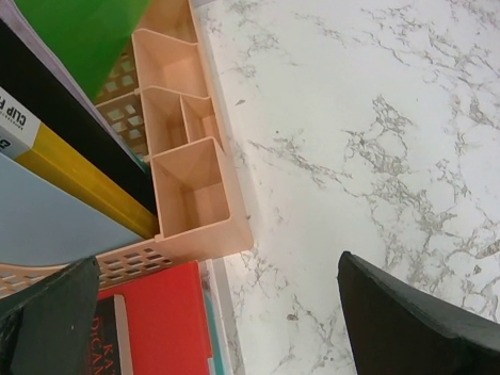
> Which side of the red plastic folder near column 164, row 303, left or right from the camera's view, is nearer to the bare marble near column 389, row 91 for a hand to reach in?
right
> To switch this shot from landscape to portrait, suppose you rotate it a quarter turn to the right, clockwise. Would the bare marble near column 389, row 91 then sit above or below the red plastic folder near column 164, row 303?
below
